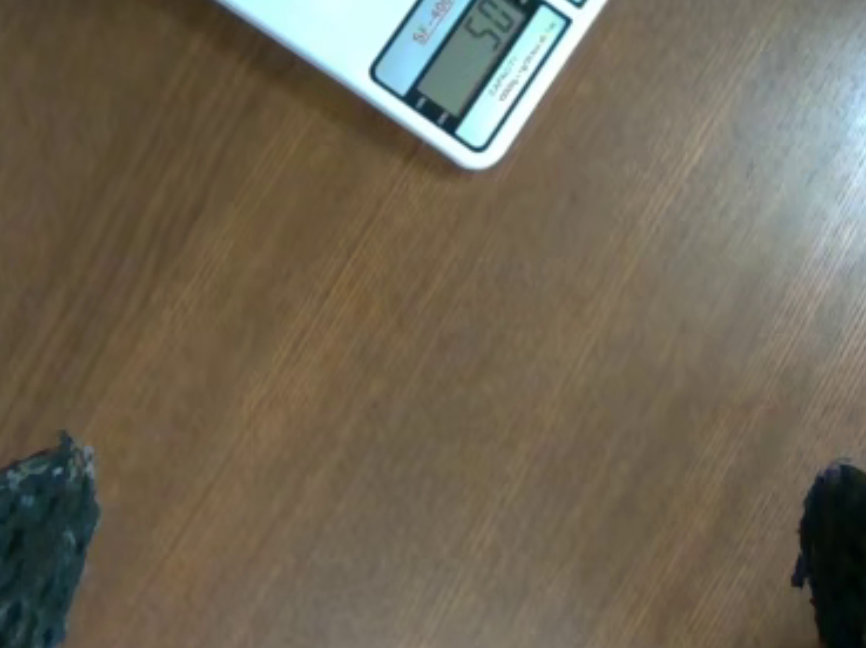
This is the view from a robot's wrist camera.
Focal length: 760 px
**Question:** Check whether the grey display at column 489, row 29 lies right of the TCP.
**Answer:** Yes.

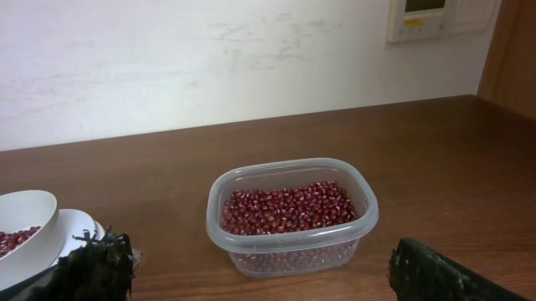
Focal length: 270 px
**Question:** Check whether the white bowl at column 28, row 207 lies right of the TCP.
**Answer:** No.

